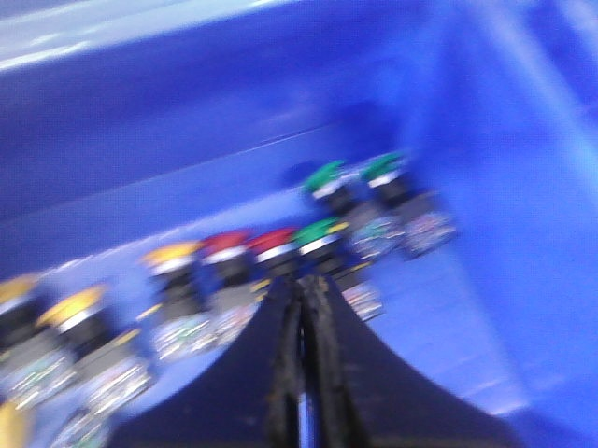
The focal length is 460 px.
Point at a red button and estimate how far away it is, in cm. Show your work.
Pixel: (275, 238)
Opposite edges: (250, 248), (295, 231)
Apparent size = √((295 − 250)² + (248 − 231)²) = 48 px
Actual size ≈ 3.4 cm
Depth = focal length × actual size / apparent size = 460 × 3.4 / 48 = 32.6 cm
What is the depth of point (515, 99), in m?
0.258
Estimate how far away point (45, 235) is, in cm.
32.5
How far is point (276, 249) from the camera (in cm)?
31.9
